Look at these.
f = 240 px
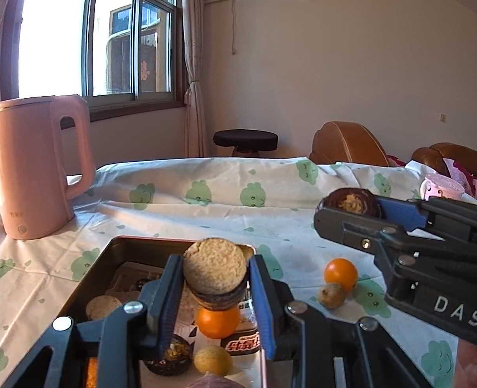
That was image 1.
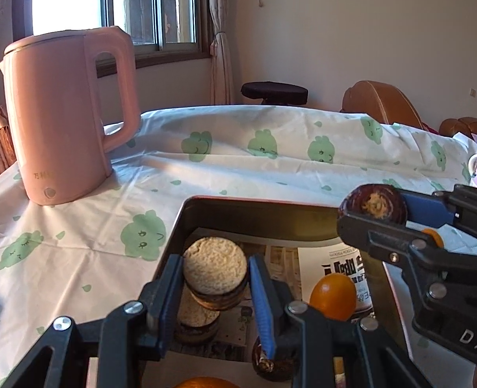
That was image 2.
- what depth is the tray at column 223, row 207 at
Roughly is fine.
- 20 cm.
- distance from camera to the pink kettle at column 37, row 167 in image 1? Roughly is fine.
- 26 cm.
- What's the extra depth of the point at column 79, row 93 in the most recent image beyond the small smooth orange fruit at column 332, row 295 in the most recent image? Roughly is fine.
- 8 cm.
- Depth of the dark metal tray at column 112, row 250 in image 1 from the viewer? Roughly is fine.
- 22 cm.
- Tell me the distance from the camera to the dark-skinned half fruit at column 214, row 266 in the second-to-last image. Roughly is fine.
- 11 cm.
